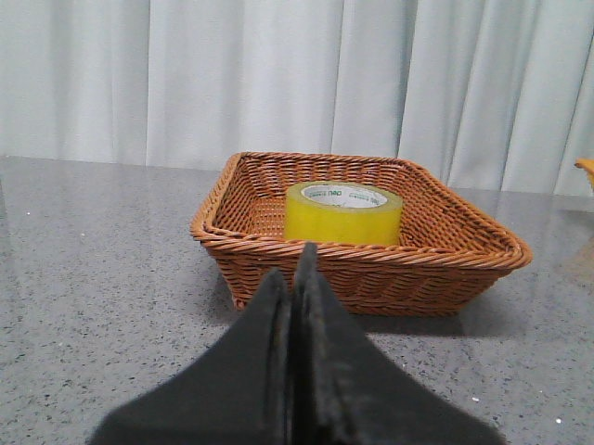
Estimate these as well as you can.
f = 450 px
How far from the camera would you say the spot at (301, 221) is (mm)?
Roughly 400 mm.
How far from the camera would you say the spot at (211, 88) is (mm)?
Roughly 755 mm.
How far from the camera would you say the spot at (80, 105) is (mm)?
Roughly 764 mm.
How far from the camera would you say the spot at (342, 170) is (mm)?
Roughly 615 mm.
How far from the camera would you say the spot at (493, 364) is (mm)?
Roughly 299 mm.
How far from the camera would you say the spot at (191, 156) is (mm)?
Roughly 791 mm.
